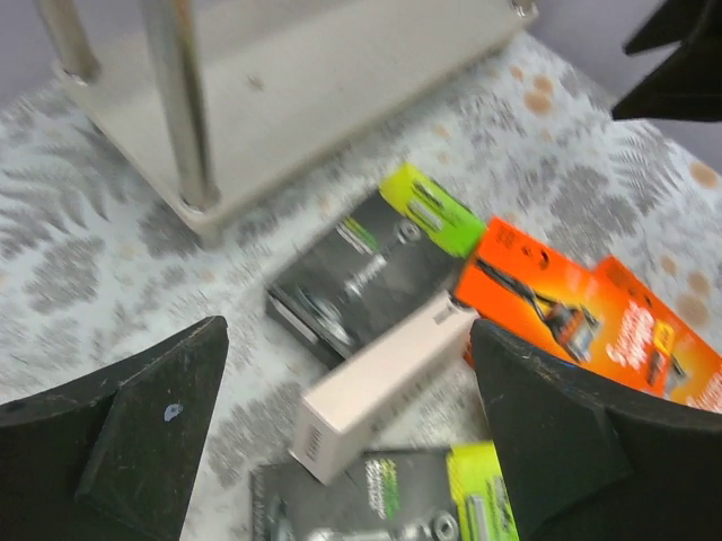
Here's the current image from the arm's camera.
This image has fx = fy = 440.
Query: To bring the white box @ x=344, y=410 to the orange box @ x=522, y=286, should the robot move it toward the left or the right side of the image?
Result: right
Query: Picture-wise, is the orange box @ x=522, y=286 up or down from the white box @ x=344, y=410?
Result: up
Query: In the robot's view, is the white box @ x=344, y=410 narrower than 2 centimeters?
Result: Nope
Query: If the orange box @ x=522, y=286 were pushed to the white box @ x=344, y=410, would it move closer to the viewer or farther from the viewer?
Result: closer
